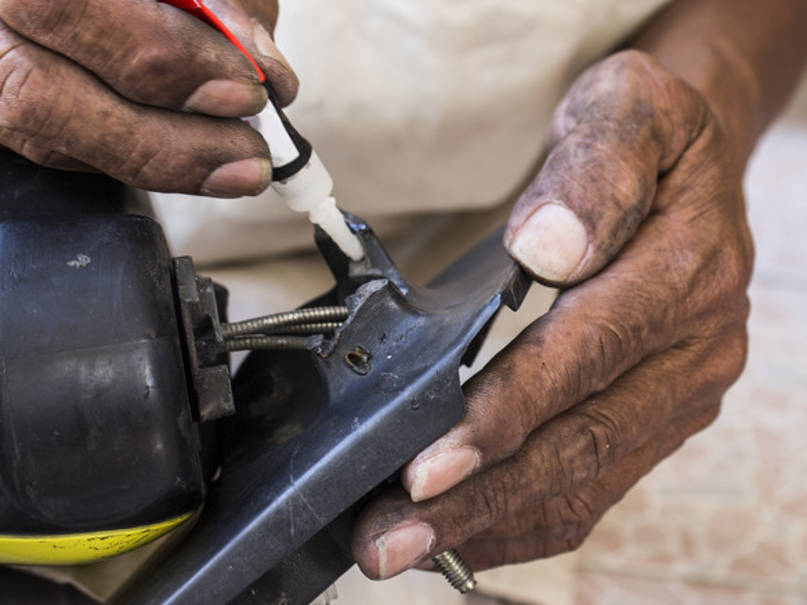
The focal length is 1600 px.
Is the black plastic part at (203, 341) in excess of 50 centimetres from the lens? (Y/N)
N
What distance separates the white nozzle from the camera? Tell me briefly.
35.5 centimetres, roughly.
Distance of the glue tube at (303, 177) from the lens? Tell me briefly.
It's about 34.9 centimetres away.
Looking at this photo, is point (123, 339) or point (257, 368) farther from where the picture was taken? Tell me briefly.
Point (257, 368) is deeper.
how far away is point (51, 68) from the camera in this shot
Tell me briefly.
That's 31.5 centimetres.
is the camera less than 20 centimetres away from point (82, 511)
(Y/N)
N
